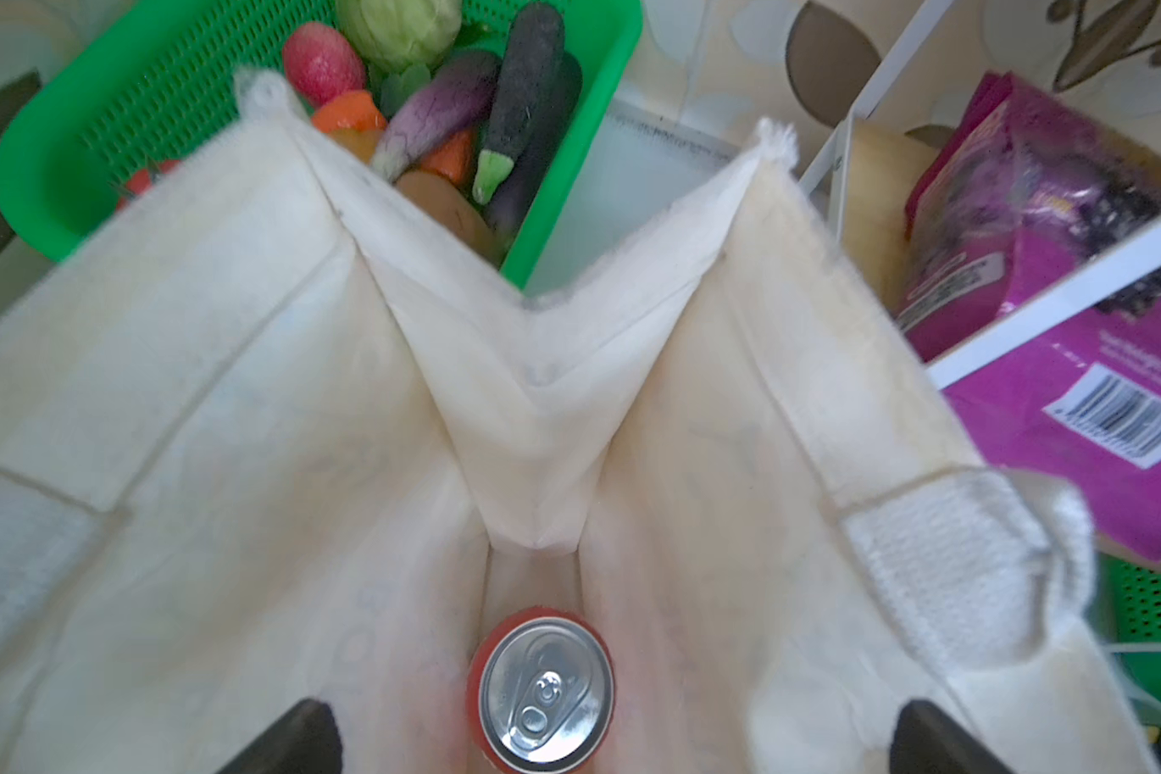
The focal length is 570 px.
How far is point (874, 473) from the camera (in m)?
0.12
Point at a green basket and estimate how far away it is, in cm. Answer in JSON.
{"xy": [141, 98], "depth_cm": 33.0}
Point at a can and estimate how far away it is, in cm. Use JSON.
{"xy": [543, 670], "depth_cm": 23.3}
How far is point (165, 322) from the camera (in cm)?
10.8
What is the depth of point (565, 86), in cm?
42.8
